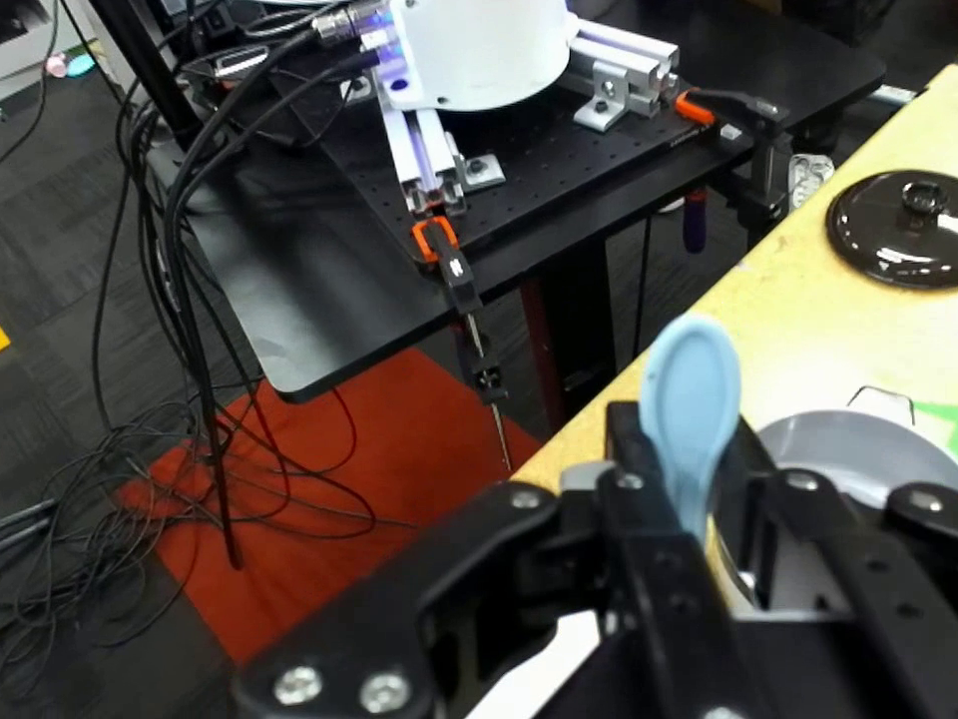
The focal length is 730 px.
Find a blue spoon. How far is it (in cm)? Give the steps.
Position in the image: (690, 392)
Edge pixels: (639, 417), (733, 434)
Size in the image = sqrt((733 - 639)^2 + (434 - 417)^2) = 96 px
Physical size ≈ 2.0 cm
Depth = focal length * physical size / size in the image = 730 * 2.0 / 96 = 15.2 cm
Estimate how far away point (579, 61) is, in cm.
64.9
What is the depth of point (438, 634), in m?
0.094
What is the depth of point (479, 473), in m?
1.278
